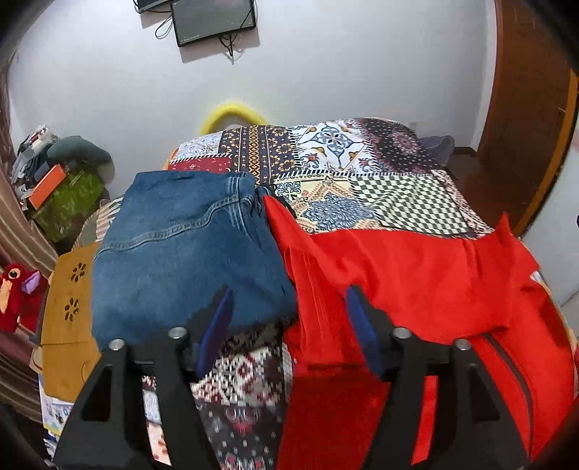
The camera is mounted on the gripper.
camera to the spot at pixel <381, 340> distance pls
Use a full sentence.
From the viewpoint of this photo, the spot at pixel <381, 340> is 2.8 in away.
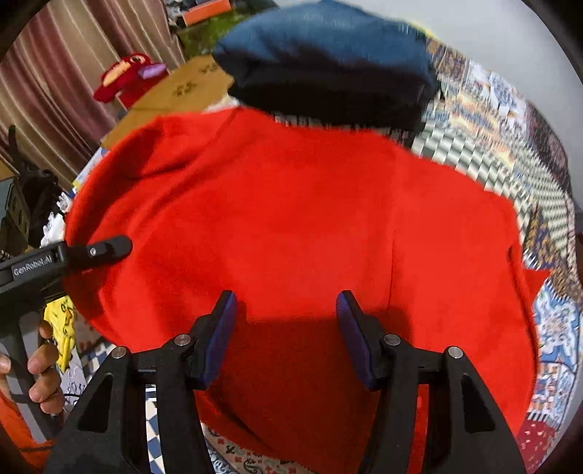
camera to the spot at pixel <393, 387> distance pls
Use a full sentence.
From the viewpoint of this photo, the spot at pixel <393, 387> is 2.0 in away.
